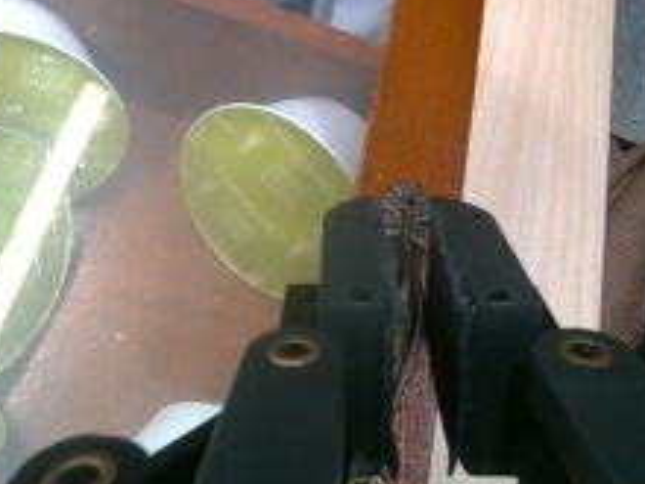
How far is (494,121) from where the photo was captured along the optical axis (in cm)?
21.9

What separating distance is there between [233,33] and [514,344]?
9.5cm

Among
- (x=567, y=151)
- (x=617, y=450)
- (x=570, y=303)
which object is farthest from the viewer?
(x=567, y=151)

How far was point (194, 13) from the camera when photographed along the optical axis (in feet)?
0.445

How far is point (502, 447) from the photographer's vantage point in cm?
8.1

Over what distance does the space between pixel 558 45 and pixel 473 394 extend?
20.2cm

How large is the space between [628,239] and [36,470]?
25.3cm

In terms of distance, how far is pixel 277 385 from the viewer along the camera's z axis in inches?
2.61

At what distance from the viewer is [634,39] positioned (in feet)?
4.143

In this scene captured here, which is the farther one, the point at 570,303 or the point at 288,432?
the point at 570,303

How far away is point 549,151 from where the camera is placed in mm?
220

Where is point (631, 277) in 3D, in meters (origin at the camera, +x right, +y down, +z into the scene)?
(0.129, 0.015, 0.261)

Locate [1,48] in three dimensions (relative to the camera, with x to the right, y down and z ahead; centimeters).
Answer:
(-5.5, -3.4, 11.0)

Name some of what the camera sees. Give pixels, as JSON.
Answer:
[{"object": "small ornate metal clasp", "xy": [408, 286]}]

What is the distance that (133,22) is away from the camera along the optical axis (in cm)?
13.1

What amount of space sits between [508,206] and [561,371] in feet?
0.477

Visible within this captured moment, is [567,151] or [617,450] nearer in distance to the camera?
[617,450]

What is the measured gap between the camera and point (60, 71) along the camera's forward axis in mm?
115
